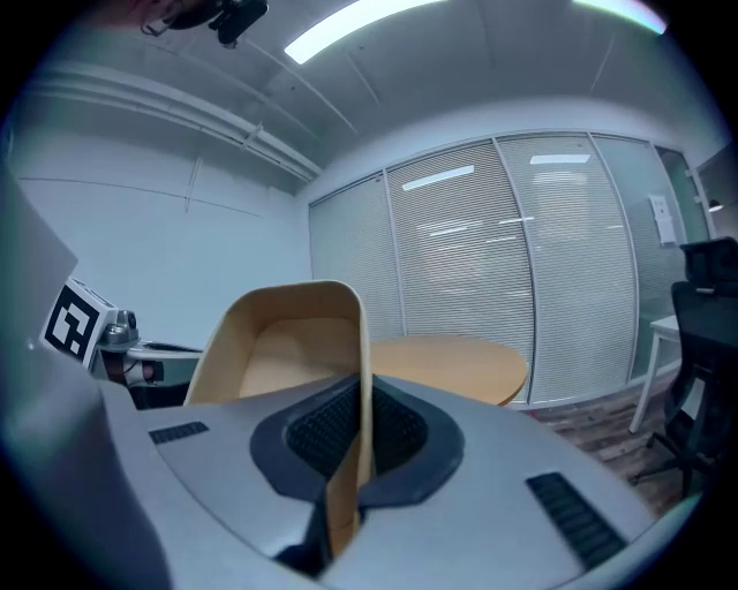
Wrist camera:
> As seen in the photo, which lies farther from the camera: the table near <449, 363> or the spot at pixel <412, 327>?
The spot at pixel <412, 327>.
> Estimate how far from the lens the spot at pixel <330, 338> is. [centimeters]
14.4 cm.
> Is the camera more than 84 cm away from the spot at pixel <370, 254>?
Yes.
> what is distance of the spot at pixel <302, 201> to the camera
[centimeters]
211.8 cm.
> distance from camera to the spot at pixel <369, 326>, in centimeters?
171.6 cm.
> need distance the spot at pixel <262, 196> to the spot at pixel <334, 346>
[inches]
96.2 in.
